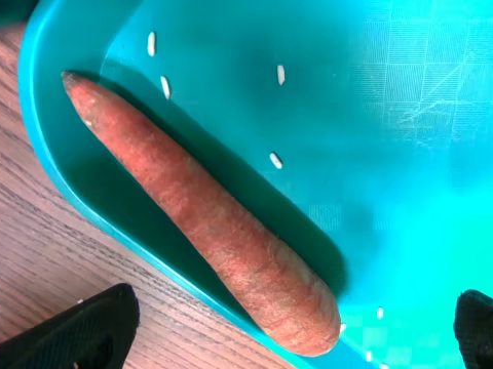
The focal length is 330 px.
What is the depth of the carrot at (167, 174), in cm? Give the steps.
Physical size ≈ 12.9 cm
Edges: (72, 74), (331, 347)
Apparent size = √((331 − 72)² + (347 − 74)²) = 376 px
Depth = focal length × physical size ÷ apparent size = 330 × 12.9 ÷ 376 = 11.3 cm
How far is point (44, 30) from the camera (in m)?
0.090
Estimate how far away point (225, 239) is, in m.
0.111
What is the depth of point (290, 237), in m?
0.133
